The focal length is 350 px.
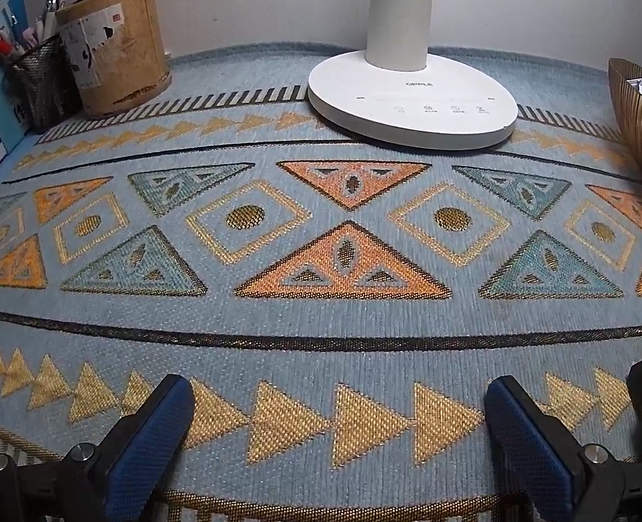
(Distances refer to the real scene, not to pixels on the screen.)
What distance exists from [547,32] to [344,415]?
0.395m

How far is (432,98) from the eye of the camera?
21.1cm

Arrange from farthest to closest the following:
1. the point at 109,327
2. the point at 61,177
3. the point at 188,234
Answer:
the point at 61,177, the point at 188,234, the point at 109,327

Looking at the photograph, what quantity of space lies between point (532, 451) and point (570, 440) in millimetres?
11

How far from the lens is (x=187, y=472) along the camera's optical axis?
9.5 cm

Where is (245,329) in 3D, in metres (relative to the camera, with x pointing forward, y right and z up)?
(0.129, -0.029, -0.026)

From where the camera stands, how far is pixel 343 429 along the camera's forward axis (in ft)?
0.342

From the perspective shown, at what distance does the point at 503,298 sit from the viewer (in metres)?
0.132

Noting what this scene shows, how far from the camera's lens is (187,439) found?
0.102 metres

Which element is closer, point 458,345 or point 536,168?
point 458,345

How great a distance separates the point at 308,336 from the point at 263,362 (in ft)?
0.062

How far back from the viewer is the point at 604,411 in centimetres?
9.5

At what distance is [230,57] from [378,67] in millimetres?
161

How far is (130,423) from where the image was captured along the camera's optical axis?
0.077 meters

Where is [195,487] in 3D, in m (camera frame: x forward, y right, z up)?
(0.092, -0.042, -0.073)

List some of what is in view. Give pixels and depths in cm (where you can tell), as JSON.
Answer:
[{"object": "white desk lamp", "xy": [412, 109], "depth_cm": 19.9}, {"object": "cork pen holder", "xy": [119, 52], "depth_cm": 22.3}, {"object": "mesh pen cup", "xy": [40, 81]}]

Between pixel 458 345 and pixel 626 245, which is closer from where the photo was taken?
pixel 458 345

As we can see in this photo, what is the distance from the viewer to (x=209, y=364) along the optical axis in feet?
0.395
